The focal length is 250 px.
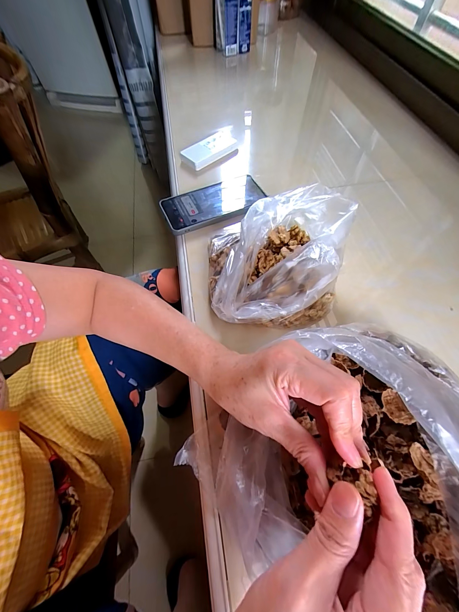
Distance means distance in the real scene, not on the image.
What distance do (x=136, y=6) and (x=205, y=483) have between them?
110.2 cm

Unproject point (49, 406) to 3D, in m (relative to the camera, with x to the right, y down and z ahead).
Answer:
(-0.252, 0.141, 0.352)

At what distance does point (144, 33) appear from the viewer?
2.460 ft

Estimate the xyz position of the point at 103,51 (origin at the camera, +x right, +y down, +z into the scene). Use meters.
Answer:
(-0.728, -1.467, 1.444)

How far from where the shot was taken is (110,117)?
1.37m

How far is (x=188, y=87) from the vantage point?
0.73 m

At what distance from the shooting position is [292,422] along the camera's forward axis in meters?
0.17

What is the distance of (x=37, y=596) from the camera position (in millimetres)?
286

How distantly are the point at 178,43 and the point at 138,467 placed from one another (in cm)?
113.0

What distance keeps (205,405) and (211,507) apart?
3.31 inches

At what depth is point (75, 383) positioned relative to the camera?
351 millimetres

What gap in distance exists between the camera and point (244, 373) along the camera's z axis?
187 mm

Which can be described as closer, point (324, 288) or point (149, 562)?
point (324, 288)

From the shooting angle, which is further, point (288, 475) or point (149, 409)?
point (149, 409)

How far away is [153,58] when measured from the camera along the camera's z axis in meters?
0.85

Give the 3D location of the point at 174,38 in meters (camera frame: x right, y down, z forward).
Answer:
(-0.150, -0.733, 0.686)

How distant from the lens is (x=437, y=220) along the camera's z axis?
0.39 meters

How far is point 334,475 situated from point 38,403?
0.38m

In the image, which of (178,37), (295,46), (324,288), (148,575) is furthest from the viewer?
(295,46)

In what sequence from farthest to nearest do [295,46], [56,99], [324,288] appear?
[56,99]
[295,46]
[324,288]

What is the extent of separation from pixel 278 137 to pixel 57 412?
1.52 meters

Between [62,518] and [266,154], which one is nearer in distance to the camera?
[62,518]

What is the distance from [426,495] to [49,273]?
0.40m
